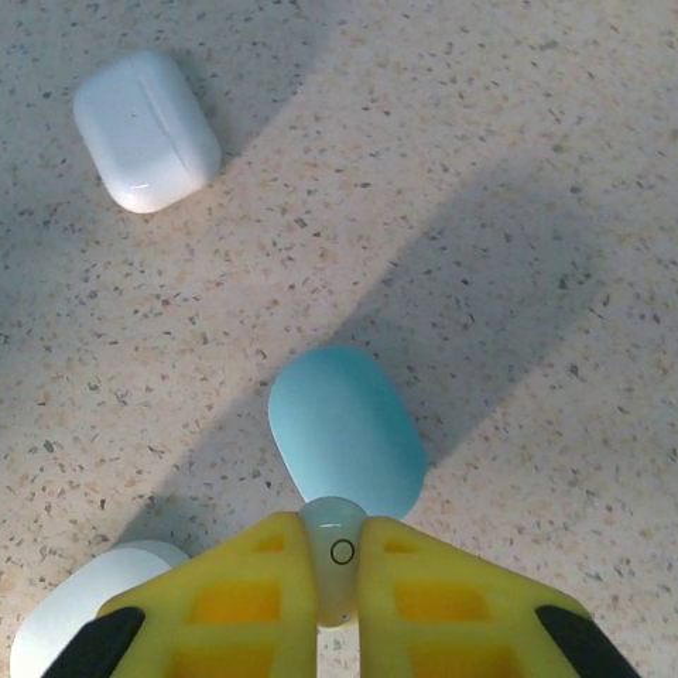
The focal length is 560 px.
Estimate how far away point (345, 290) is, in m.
0.20
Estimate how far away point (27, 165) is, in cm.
22.1
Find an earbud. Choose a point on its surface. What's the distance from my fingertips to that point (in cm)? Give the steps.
Where the fingertips would meet: pixel (337, 550), depth ~ 9.3 cm
Earbud: pixel (332, 519), depth ~ 8.8 cm
Forward = object depth - fingertip depth = 8.8 - 9.3 = -0.5 cm
Right of the fingertips ~ -0.1 cm
Down from the fingertips ~ -0.7 cm
Distance = sqrt(forward**2 + right**2 + down**2) = sqrt((-0.5)**2 + (-0.1)**2 + (-0.7)**2) = 0.9 cm
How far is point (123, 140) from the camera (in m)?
0.20
